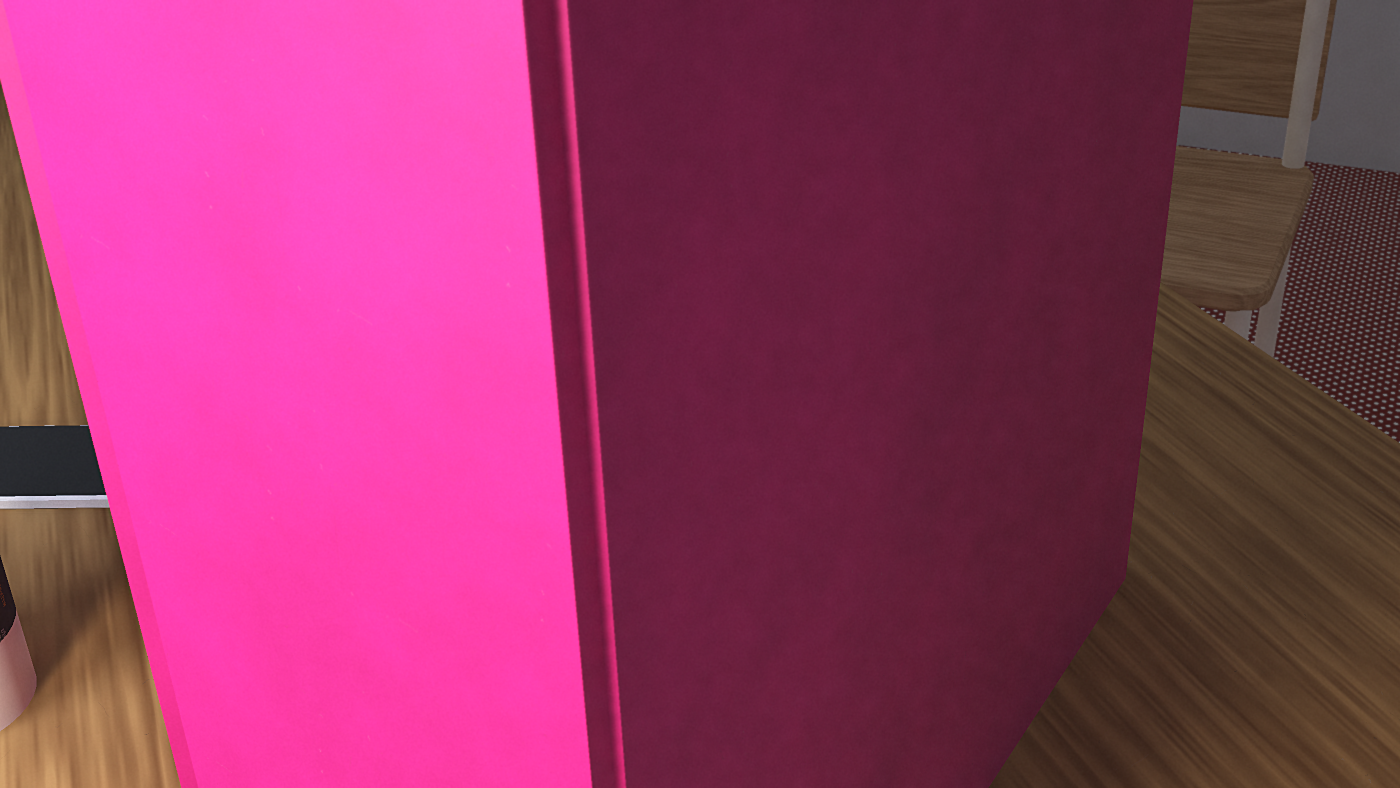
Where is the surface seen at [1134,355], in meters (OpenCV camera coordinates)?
(0.187, -0.017, 0.708)

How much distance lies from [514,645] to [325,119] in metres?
0.127

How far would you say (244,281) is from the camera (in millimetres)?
374

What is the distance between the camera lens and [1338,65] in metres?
3.232

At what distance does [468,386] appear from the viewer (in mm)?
349

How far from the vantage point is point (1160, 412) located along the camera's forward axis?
929 mm

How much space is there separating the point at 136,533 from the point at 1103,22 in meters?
0.356

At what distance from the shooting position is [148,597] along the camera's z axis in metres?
0.472

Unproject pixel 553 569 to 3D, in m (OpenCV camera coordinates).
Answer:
(-0.032, 0.039, 0.361)

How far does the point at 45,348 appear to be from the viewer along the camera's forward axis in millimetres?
1043

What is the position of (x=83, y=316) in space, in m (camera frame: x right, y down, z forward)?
(-0.156, -0.020, 0.416)

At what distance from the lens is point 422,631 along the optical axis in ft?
1.304

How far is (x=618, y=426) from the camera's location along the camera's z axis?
35.3 centimetres

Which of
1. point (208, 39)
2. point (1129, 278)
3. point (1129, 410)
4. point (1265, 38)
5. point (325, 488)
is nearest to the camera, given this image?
point (208, 39)

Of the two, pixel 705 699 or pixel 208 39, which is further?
pixel 705 699

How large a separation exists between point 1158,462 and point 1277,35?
4.534 ft

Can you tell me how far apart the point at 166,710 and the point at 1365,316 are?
2.606 meters

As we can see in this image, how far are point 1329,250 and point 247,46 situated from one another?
2.922 metres

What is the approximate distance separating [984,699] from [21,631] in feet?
1.407

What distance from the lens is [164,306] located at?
39.5 centimetres

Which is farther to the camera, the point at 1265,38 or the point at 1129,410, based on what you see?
the point at 1265,38

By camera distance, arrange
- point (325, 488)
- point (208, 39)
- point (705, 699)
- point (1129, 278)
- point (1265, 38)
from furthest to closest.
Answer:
point (1265, 38) → point (1129, 278) → point (705, 699) → point (325, 488) → point (208, 39)
